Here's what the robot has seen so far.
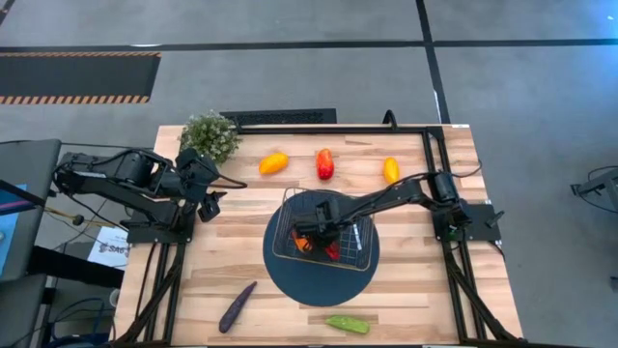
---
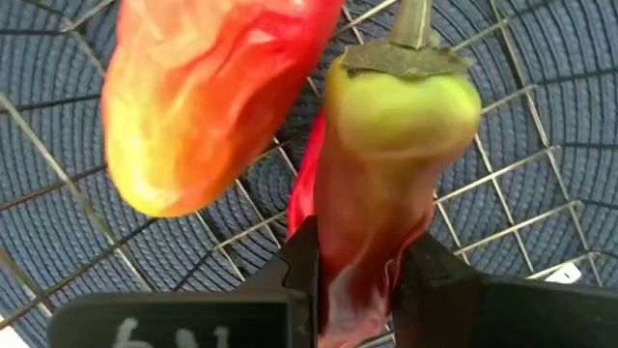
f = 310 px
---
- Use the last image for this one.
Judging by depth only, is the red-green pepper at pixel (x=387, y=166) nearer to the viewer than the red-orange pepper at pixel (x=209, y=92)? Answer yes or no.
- yes
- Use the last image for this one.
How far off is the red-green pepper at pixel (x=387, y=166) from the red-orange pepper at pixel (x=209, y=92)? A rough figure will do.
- ~5 cm
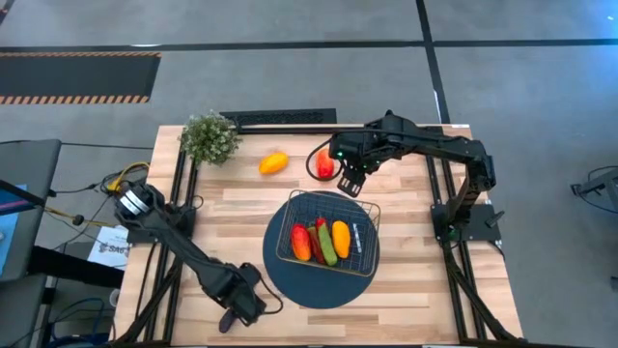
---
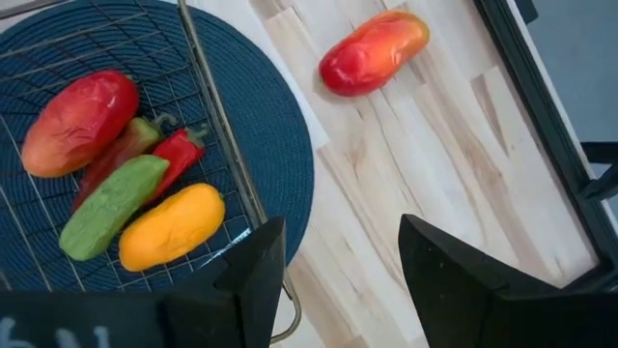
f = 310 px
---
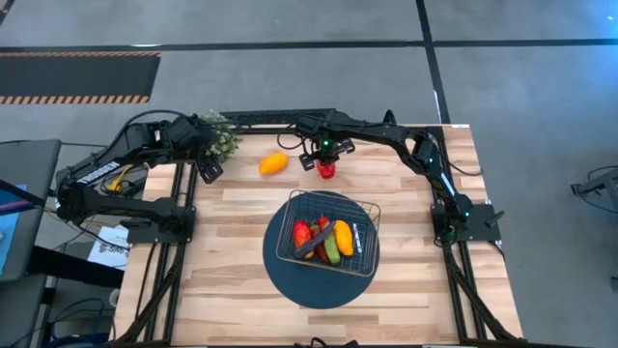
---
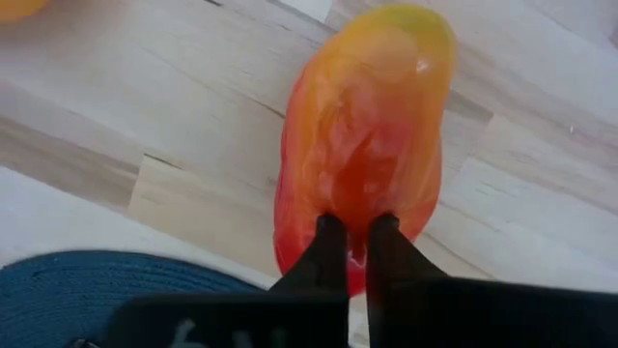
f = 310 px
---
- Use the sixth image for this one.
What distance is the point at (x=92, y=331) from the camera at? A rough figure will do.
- ~19 cm
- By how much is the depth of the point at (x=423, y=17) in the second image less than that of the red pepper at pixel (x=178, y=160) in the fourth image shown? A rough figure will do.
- 24 cm
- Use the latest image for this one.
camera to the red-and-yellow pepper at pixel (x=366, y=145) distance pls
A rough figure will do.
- ~10 cm
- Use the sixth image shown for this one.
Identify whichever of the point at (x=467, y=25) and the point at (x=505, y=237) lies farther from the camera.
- the point at (x=505, y=237)
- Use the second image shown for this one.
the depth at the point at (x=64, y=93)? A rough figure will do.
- ~14 cm
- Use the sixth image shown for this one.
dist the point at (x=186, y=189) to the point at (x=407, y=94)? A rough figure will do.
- ~12 cm
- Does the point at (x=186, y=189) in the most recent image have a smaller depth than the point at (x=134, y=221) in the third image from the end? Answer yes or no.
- yes
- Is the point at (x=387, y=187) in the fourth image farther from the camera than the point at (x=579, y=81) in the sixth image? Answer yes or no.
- yes
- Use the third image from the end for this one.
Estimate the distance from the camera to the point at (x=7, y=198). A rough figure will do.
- ~32 cm
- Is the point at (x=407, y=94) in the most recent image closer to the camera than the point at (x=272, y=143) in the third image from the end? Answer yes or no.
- yes
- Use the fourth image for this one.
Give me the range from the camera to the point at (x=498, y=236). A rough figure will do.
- ~39 cm
